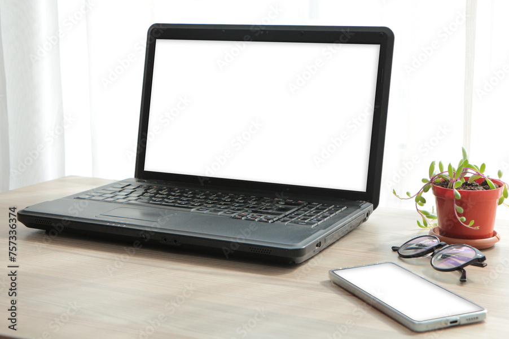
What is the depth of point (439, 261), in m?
0.709
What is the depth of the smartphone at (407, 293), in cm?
59.3
